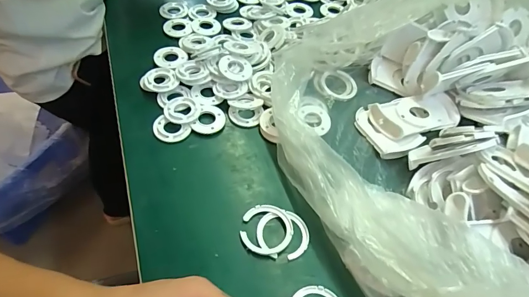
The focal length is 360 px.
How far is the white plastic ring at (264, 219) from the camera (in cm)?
36.0
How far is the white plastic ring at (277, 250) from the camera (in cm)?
35.8
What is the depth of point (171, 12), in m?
0.57
